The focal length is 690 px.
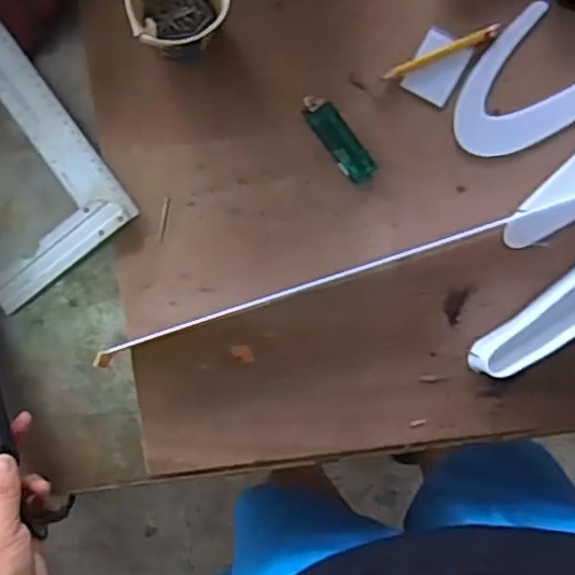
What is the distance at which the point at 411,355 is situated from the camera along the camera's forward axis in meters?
0.604

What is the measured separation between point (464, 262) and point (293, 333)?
5.95 inches

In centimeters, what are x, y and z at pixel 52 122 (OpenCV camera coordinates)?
(-19.8, -13.9, 55.6)

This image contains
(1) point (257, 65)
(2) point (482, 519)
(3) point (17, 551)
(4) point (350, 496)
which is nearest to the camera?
(3) point (17, 551)

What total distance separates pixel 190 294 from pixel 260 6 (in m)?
0.243

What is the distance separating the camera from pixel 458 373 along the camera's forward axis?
604mm

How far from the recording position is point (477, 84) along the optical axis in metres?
0.591

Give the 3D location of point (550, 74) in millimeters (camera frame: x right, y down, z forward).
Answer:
(208, -172, 601)

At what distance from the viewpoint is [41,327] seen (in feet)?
1.930

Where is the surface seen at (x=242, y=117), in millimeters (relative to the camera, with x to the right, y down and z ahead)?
(-38, -138, 565)

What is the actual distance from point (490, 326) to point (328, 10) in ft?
0.953

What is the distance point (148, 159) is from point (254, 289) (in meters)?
0.141

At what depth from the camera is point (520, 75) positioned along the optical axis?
1.958ft

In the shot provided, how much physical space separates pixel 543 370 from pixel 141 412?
1.087 feet

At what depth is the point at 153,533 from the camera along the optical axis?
1.338 m

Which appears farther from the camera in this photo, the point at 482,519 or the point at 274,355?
the point at 482,519

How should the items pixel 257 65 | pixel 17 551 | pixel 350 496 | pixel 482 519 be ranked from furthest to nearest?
pixel 350 496
pixel 482 519
pixel 257 65
pixel 17 551

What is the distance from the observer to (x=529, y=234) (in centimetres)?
59.7

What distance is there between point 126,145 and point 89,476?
292mm

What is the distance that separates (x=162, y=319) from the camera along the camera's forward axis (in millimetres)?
576

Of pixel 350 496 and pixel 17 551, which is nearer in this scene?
pixel 17 551

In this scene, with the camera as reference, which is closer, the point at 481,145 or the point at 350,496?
the point at 481,145

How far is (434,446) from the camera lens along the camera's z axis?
61.6 cm
